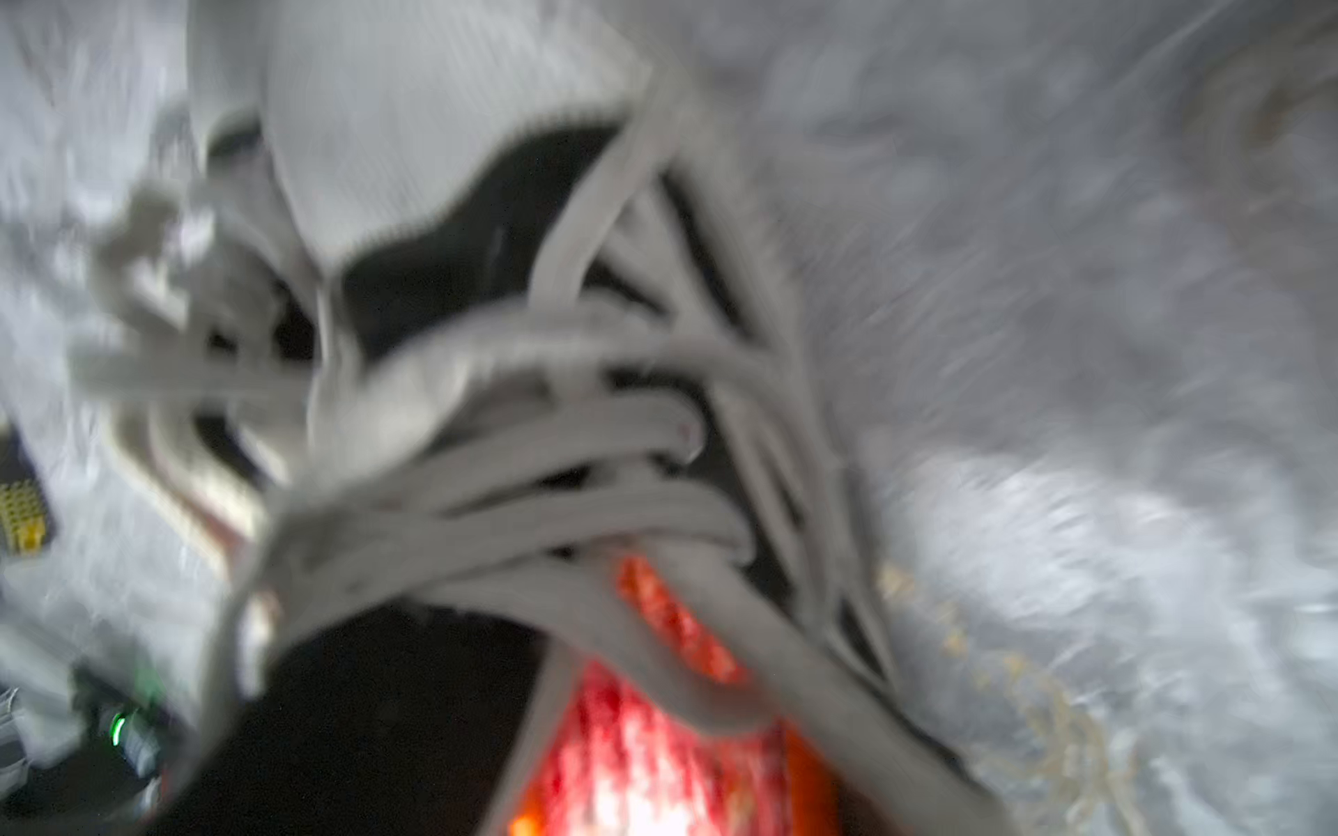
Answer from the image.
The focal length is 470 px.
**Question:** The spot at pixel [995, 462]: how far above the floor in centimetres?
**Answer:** 0.0

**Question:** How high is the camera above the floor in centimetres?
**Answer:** 14.4

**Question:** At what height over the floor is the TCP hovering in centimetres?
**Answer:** 7.0

